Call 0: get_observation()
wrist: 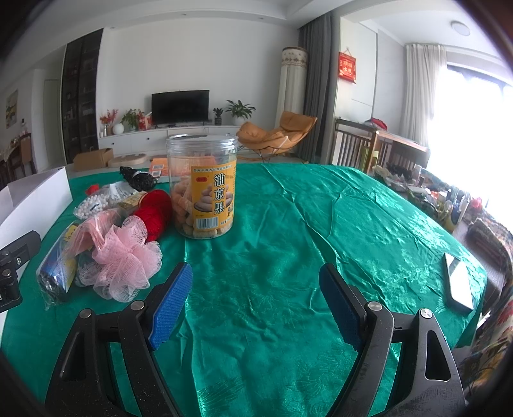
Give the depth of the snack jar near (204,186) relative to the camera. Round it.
0.28 meters
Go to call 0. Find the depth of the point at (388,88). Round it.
2.31 meters
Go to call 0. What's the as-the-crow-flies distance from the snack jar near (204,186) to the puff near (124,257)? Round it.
0.15 meters
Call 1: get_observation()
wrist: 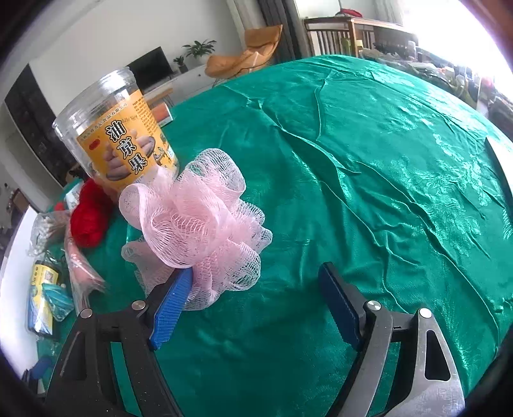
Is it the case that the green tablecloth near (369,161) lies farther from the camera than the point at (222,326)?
yes
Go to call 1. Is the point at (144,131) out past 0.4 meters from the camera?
no
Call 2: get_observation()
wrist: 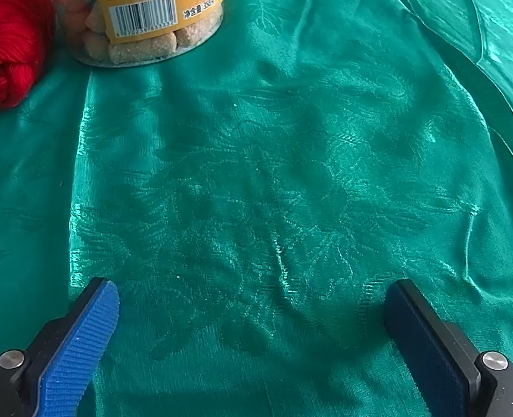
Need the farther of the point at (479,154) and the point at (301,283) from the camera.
the point at (479,154)
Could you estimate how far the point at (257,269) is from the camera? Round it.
0.18 meters
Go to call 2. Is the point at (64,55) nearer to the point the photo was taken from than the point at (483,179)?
no
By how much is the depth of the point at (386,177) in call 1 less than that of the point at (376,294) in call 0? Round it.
0.07 meters
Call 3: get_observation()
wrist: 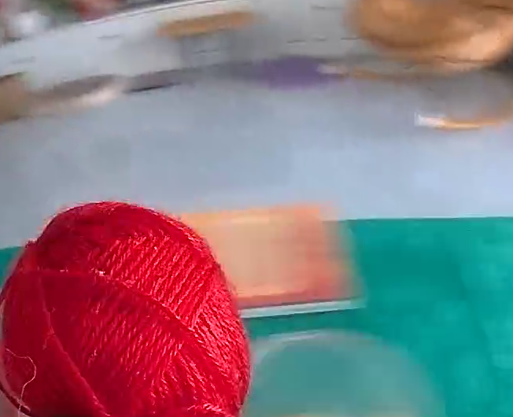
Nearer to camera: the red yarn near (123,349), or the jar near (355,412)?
the red yarn
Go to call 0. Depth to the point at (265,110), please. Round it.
3.03 meters
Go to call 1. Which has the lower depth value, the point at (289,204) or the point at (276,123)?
the point at (289,204)
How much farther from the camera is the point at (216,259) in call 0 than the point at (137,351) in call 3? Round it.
0.19 meters
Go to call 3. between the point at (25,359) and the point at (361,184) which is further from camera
the point at (361,184)
